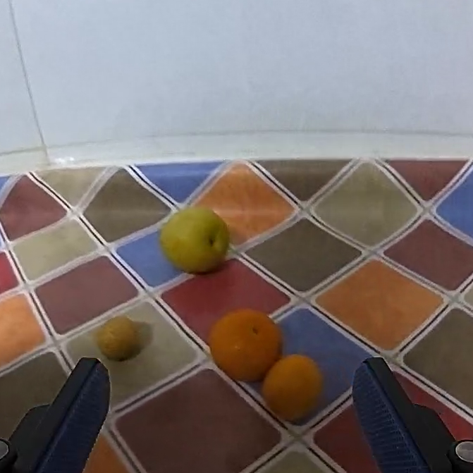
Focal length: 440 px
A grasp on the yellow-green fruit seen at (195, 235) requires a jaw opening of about 49 millimeters.
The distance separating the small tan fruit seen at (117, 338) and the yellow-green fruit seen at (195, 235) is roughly 90 millimeters.
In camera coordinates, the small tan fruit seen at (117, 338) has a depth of 252 millimeters.
